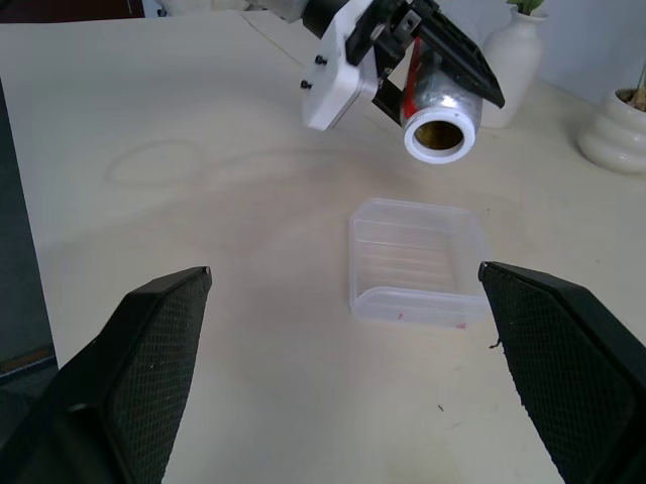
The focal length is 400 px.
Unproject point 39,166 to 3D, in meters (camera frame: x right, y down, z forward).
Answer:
(-0.272, -0.070, 0.390)

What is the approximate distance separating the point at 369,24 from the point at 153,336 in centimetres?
24.3

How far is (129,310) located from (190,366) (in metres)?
0.024

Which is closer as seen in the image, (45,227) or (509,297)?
(509,297)

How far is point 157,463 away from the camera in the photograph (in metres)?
0.069

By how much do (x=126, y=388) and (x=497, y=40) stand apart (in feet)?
1.926

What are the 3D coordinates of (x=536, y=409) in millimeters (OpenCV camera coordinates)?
(43, 34, 78)

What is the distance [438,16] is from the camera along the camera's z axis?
257 mm

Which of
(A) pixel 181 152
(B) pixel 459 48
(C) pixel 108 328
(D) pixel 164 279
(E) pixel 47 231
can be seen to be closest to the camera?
(C) pixel 108 328

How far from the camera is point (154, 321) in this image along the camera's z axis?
2.72 inches

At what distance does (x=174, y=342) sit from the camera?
3.05 inches

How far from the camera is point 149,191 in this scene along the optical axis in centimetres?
38.6

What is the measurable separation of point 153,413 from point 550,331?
0.073 metres

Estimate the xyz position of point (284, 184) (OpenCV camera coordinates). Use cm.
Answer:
(-3.4, -5.6, 41.4)

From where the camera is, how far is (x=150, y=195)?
381mm

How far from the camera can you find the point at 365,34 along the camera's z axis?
9.84 inches

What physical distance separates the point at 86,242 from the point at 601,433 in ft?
1.191

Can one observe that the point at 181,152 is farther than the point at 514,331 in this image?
Yes

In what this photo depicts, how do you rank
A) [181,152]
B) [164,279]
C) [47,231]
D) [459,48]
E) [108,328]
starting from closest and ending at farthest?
[108,328], [164,279], [459,48], [47,231], [181,152]

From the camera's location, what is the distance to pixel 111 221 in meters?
0.353

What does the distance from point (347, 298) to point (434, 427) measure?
0.111 meters

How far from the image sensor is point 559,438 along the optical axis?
0.070m

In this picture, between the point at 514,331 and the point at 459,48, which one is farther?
the point at 459,48
